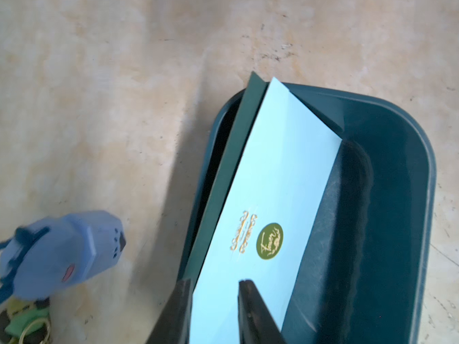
Hey, is the hand aimed at the light blue envelope @ column 291, row 147 to within about 1 inch? (yes/no) -> No.
In the gripper's own coordinates, how far up or down is the dark green paper envelope @ column 257, row 86 from its approach axis, in inches? -> 2.3 inches up.
Compare the small light-blue toy @ column 59, row 250 and the teal plastic storage box @ column 354, row 309: which is nearer the fingertips? -> The small light-blue toy.
Range to the dark green paper envelope @ column 257, row 86, in inches? -> 6.5 inches.
Relative to where the hand is now, is the dark green paper envelope @ column 257, row 86 left or right? -> Right.
Forward distance along the gripper's axis, fingertips to the light blue envelope @ column 291, row 147, in inches? -> 4.4 inches.
